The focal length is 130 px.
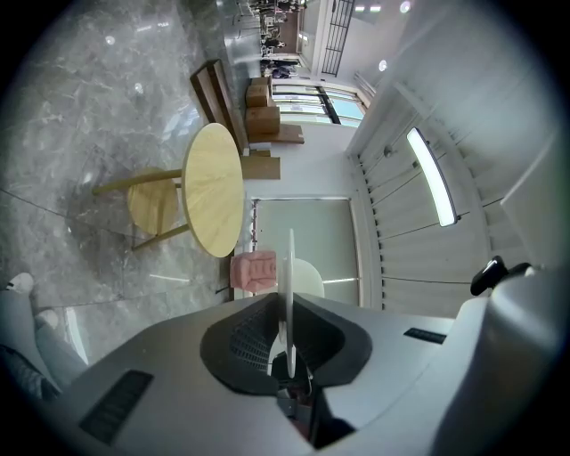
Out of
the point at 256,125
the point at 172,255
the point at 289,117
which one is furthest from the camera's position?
the point at 289,117

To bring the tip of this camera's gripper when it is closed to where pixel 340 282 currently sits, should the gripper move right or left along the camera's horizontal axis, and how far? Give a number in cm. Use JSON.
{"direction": "right", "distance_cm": 114.9}

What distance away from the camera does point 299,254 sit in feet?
8.304

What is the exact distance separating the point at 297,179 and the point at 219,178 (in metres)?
2.456

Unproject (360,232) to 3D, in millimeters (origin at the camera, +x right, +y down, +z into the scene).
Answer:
(1619, 58, 2558)

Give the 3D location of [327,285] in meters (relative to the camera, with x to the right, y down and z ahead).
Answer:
(0.874, 1.084, 2.415)

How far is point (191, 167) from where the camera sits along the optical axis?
32.2 cm

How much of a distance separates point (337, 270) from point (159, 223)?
108.06 inches

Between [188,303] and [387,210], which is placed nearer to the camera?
[188,303]

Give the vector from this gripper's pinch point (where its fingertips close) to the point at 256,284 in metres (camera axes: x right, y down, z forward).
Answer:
(-0.412, 0.818, 1.903)

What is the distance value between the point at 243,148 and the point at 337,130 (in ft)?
8.710

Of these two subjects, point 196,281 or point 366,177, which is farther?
point 366,177

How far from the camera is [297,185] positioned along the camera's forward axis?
8.870ft

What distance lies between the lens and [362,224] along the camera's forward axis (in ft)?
8.381

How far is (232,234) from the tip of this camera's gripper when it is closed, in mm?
637

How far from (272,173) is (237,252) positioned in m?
1.750

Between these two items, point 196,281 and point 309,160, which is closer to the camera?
point 196,281

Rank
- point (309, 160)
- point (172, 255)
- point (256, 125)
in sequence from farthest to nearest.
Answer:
point (309, 160)
point (256, 125)
point (172, 255)

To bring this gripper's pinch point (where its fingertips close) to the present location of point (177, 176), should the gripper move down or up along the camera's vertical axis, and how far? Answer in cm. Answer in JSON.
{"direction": "up", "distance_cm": 27.0}

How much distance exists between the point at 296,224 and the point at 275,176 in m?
1.097

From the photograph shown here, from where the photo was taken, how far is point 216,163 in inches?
18.46

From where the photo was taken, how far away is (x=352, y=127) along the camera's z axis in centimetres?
319.5

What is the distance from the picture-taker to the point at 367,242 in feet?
7.886

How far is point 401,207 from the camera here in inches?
66.47

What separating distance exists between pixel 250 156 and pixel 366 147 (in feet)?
8.454

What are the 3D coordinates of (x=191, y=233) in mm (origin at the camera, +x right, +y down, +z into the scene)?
(-963, 49, 1278)

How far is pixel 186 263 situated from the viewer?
3.873ft
